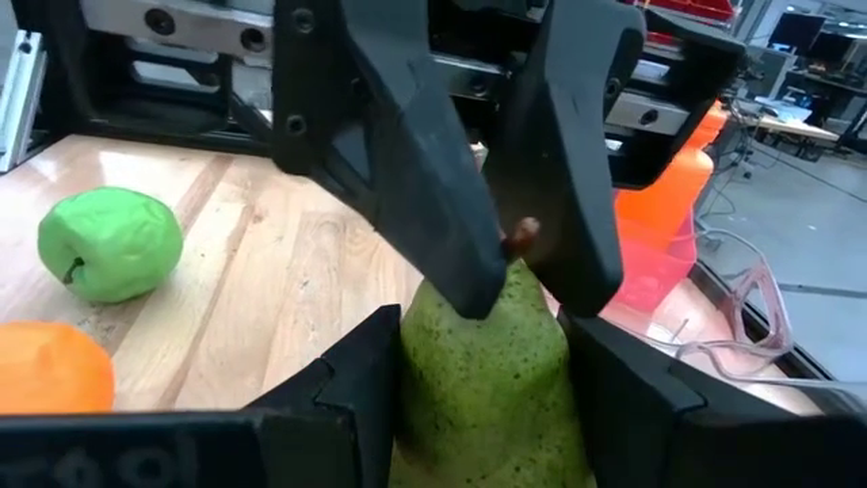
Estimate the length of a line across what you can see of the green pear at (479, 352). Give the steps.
Real size ≈ 3.3 cm
Opposite edges: (403, 352), (568, 352)
Apparent size = 568 - 403 = 165 px
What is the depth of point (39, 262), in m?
0.327
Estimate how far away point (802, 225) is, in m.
3.587
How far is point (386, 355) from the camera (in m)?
0.080
